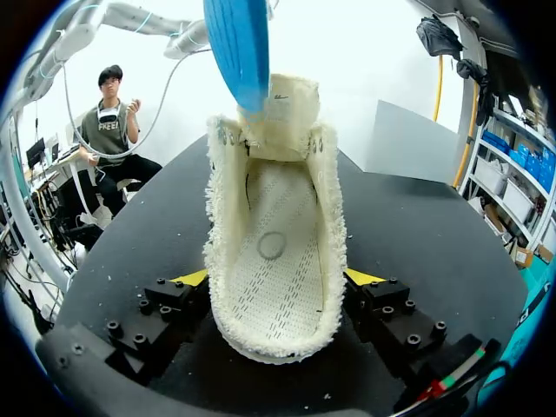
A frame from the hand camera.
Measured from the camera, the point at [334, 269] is 8.3 centimeters away.
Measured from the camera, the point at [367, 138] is 29.3 centimeters away.
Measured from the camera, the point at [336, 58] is 95.1 centimeters away.
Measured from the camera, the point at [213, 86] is 120.1 centimeters away.
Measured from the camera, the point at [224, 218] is 9.4 centimeters away.
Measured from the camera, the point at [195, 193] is 22.1 centimeters away.
